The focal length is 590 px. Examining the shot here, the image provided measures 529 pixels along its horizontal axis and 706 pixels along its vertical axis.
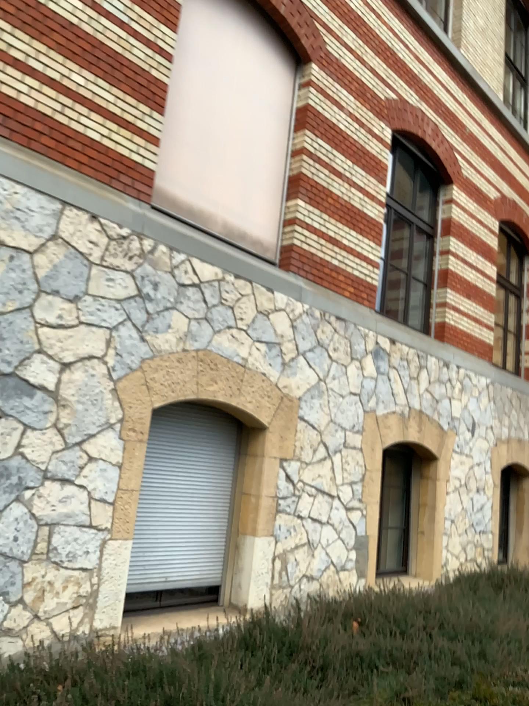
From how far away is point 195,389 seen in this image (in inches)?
189

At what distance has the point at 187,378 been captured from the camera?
4.78m

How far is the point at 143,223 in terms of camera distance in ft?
15.2

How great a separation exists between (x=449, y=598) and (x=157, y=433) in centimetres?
264

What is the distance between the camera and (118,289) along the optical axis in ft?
14.4

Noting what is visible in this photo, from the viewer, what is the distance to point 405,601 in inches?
174

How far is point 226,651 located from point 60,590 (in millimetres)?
1409

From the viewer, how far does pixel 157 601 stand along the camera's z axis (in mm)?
4918

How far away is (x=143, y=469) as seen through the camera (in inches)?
188

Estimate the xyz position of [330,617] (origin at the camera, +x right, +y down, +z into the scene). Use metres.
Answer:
(0.43, 1.74, 3.76)

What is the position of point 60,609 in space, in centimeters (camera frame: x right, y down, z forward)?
(-134, 174, 388)

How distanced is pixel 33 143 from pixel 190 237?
1.40m

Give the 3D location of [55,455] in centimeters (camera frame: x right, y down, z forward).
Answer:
(-139, 73, 393)

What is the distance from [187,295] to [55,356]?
1.29 meters

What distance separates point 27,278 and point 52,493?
1.43 metres

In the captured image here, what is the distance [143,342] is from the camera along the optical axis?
455 cm

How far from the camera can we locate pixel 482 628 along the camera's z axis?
3959 mm

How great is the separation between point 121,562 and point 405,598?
2.16 m
